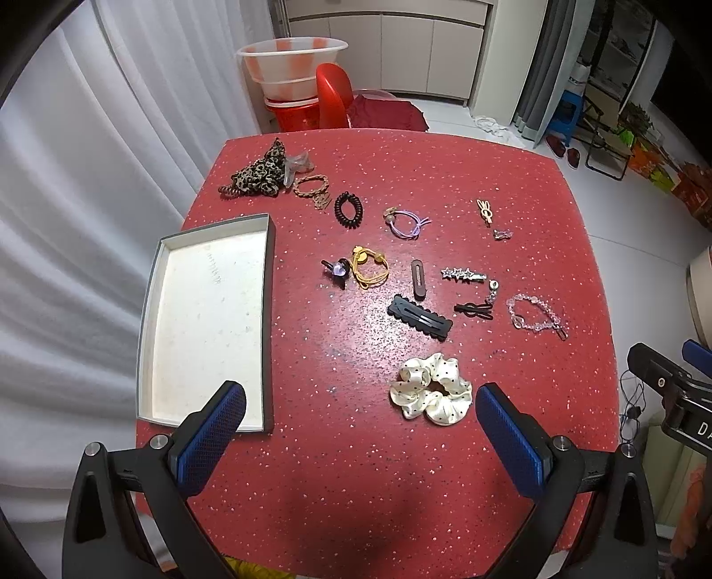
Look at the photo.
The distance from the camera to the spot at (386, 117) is 873 mm.
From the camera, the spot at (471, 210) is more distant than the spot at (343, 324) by 58 mm.
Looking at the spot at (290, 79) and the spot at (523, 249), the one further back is the spot at (290, 79).
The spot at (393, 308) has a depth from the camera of 335 mm.
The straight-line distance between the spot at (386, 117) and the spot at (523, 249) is 815 mm.
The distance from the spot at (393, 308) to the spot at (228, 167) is 442 mm.
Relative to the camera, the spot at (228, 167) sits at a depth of 467 mm.
